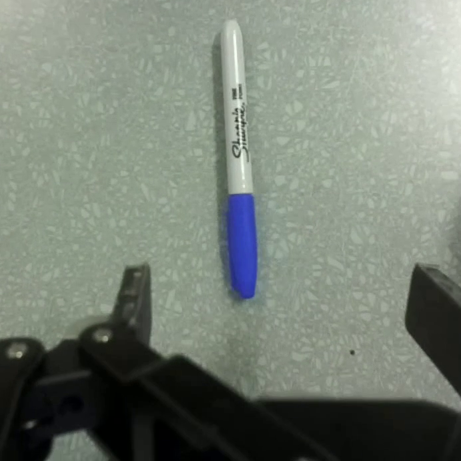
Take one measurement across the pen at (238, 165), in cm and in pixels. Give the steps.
True size: about 14.2 cm
Edges: (233, 20), (244, 299)
Apparent size = sqrt((244 - 233)^2 + (299 - 20)^2) = 279 px
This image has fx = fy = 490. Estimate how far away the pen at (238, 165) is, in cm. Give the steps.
Distance = focal length * true size / apparent size = 490 * 14.2 / 279 = 24.9 cm
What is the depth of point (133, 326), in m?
0.123
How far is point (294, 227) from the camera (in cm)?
25.2
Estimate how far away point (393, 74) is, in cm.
24.3
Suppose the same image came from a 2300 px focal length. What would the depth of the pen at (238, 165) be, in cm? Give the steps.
Distance = focal length * true size / apparent size = 2300 * 14.2 / 279 = 117.1 cm
